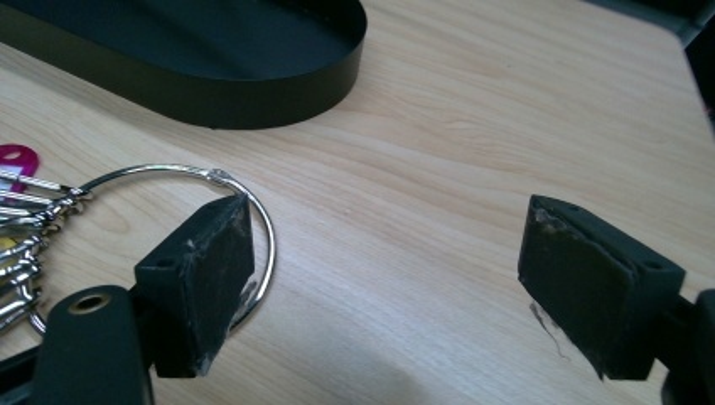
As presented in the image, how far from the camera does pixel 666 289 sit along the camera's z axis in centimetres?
6.2

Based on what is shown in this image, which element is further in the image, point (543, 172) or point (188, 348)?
point (543, 172)

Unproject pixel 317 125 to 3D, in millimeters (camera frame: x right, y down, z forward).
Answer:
(-22, -42, 204)

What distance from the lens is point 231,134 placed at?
0.190 metres

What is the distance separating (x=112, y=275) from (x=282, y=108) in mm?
107

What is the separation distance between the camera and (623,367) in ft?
0.220

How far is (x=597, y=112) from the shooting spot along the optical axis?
26.5 cm

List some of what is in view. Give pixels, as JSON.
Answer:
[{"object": "ring", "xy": [159, 174]}]

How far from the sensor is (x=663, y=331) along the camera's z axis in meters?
0.063

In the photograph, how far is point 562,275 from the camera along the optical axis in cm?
8.0

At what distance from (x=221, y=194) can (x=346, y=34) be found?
16.0 centimetres

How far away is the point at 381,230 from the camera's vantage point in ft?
0.550

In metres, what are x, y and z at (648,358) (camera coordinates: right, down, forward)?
(0.053, 0.028, 0.066)

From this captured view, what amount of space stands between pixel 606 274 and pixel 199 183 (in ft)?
0.511

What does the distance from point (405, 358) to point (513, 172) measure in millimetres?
126

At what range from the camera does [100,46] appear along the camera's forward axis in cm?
17.1

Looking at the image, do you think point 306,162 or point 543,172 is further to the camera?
point 543,172
